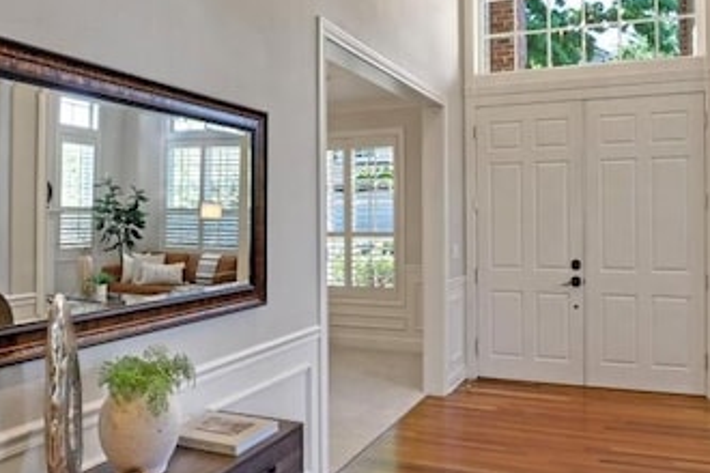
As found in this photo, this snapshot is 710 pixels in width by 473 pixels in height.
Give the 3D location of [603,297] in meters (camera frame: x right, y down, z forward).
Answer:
(2.12, 0.52, 5.41)

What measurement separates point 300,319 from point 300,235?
0.41 meters

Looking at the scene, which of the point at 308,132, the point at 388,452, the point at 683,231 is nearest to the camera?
the point at 308,132

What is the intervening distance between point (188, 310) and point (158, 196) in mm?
428

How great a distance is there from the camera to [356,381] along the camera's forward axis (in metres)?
5.88

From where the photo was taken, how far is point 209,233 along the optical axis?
251 centimetres

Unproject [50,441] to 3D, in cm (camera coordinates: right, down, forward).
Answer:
(-74, 50, 161)

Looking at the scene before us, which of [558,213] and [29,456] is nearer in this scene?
[29,456]

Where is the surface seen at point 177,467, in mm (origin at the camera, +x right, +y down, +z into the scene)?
(-530, 692, 1968)

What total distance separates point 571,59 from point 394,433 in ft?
11.6

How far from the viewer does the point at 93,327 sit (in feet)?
6.49

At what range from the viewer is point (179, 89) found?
2.31 m

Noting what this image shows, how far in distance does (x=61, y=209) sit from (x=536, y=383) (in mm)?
4630

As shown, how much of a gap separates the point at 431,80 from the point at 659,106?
191cm

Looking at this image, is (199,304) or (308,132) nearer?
(199,304)

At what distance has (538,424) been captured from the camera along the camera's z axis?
4.54 metres

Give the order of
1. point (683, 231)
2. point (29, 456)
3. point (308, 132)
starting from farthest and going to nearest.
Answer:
point (683, 231) → point (308, 132) → point (29, 456)

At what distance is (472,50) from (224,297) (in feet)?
13.4

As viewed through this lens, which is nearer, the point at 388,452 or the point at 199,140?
the point at 199,140

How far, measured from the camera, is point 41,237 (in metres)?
1.87

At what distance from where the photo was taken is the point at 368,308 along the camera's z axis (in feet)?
24.1

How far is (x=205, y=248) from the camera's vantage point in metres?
2.49

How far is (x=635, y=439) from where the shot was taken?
4197mm
